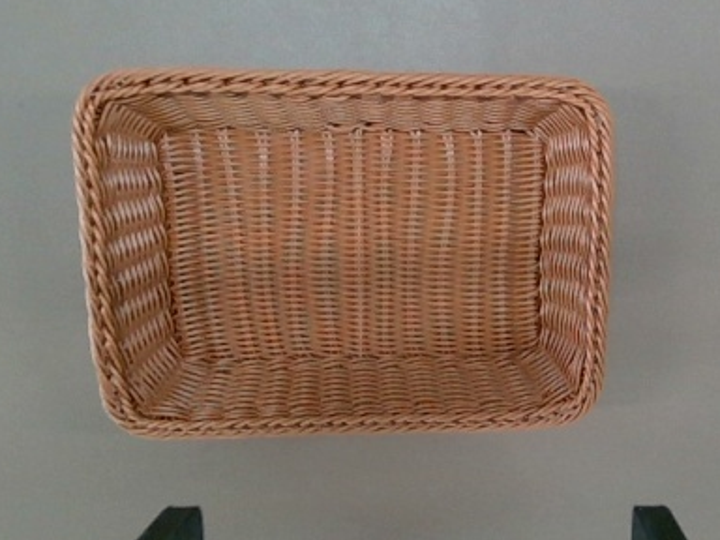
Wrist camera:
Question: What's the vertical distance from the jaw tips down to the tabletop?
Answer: About 38.3 cm.

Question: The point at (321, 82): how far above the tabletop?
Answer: About 5.7 cm.

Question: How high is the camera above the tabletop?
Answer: About 53.3 cm.

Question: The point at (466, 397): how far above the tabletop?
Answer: About 4.3 cm.

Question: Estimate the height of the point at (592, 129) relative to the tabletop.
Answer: About 5.8 cm.

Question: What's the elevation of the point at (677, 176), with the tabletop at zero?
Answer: About 0.0 cm.

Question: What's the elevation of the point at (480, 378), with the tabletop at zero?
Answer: About 2.5 cm.

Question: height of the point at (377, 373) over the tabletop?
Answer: About 1.9 cm.

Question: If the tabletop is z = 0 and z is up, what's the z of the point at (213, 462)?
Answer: About 0.0 cm.

